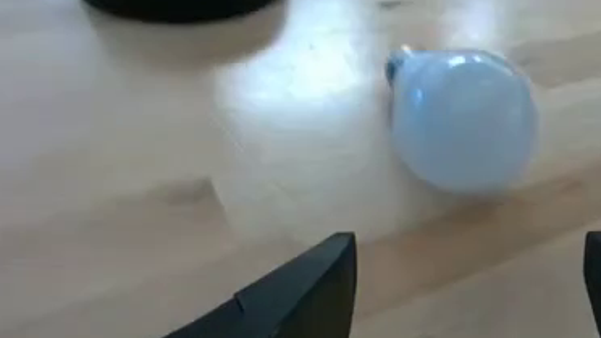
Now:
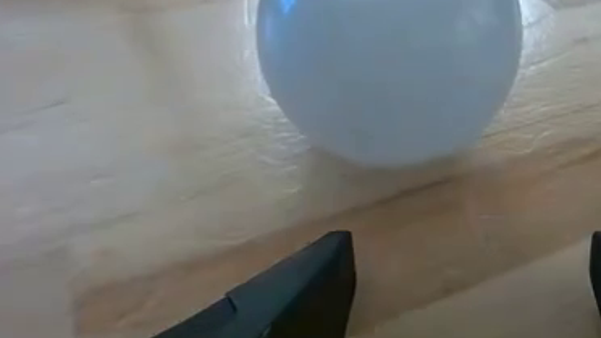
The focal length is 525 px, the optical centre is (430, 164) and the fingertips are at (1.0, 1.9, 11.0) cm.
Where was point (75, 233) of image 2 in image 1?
[287, 231]
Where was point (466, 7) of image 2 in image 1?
[509, 109]
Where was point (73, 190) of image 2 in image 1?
[277, 207]
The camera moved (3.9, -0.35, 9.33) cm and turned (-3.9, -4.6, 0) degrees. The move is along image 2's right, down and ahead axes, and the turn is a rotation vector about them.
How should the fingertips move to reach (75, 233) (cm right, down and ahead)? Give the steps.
Same point in image 1: (287, 231)
Lens distortion: small
With the camera's turn undone = (287, 231) rotated by (3.9, 4.6, 0) degrees = (332, 194)
Shift in x = 332 - 75 = 257 px
Pixels from centre = 332 - 430 = -98 px
Depth = (focal length × move right - pixels from centre × move ahead) / shift = (525 × 3.9 - (-98) × 9.33) / 257 = (2047.5 - (-914.34)) / 257 = 2961.84 / 257 = 11.5 cm
Right of the camera = (x - centre x) × depth / focal length = (75 - 430) × 11.5 / 525 = -7.8 cm
Down from the camera = (y - centre y) × depth / focal length = (233 - 164) × 11.5 / 525 = 1.5 cm
Offset = (right, down, depth) - fingertips = (-7.8, 1.5, 11.5) - (1.0, 1.9, 11.0) = (-8.8, -0.4, 0.5) cm
Between the fingers? no
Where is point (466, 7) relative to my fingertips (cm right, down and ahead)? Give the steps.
Same point in image 1: (509, 109)
Lens distortion: small
With the camera's turn undone = (509, 109) rotated by (3.9, 4.6, 0) degrees = (554, 71)
Shift in x = 554 - 466 = 88 px
Pixels from centre = 554 - 430 = 124 px
Depth = (focal length × move right - pixels from centre × move ahead) / shift = (525 × 3.9 - 124 × 9.33) / 88 = (2047.5 - 1156.92) / 88 = 890.58 / 88 = 10.1 cm
Right of the camera = (x - centre x) × depth / focal length = (466 - 430) × 10.1 / 525 = 0.7 cm
Down from the camera = (y - centre y) × depth / focal length = (7 - 164) × 10.1 / 525 = -3.0 cm
Offset = (right, down, depth) - fingertips = (0.7, -3.0, 10.1) - (1.0, 1.9, 11.0) = (-0.3, -4.9, -0.9) cm
Between the fingers? no
